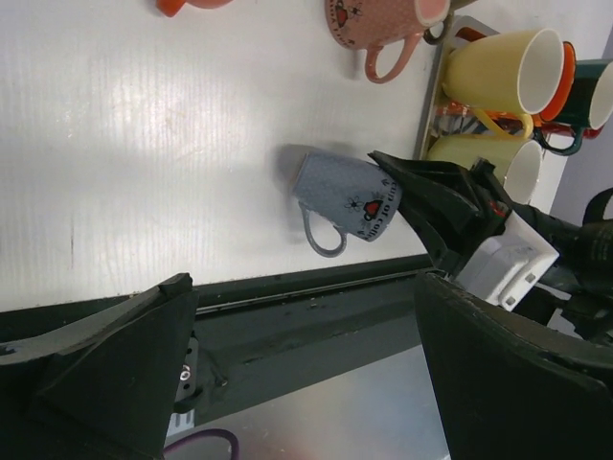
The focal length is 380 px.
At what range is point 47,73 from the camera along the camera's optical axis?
0.23 meters

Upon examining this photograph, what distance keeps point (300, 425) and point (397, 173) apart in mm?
367

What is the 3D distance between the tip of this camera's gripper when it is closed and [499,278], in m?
0.14

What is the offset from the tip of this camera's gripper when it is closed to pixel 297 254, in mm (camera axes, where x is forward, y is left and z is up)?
(248, 10, -2)

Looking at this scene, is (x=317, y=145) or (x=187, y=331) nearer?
(x=187, y=331)

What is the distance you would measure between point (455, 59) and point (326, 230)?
0.800 feet

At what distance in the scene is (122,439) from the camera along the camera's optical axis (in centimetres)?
9.1

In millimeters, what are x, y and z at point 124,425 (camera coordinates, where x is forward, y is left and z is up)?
(92, 46, -47)

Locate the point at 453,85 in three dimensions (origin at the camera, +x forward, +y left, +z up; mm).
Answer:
(430, -166, 173)

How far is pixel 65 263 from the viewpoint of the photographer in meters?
0.27

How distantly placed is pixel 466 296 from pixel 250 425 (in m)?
0.41

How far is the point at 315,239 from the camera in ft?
1.33

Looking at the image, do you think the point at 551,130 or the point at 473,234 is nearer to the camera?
the point at 473,234

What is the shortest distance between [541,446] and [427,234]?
0.822 ft

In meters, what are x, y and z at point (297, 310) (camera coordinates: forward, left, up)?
(0.429, 0.013, -0.084)

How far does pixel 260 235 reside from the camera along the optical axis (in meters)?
0.36

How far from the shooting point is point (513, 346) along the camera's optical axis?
0.08 meters

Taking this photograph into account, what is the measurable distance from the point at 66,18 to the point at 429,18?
24.9 centimetres

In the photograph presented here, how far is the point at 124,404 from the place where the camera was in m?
0.09

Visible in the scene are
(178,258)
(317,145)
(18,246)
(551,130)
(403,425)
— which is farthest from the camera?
(403,425)

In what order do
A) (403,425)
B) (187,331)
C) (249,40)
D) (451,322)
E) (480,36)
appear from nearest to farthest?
1. (451,322)
2. (187,331)
3. (249,40)
4. (480,36)
5. (403,425)

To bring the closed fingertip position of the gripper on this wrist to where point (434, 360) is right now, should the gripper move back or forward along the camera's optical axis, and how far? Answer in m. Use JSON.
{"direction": "back", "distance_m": 0.025}

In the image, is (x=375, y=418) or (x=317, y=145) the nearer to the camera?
(x=317, y=145)

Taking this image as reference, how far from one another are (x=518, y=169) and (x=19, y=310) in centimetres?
48.0

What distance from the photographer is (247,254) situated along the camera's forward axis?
1.181 ft

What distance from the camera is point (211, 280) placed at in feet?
1.13

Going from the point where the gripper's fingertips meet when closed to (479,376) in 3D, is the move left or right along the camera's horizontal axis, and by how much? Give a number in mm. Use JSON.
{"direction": "right", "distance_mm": 44}
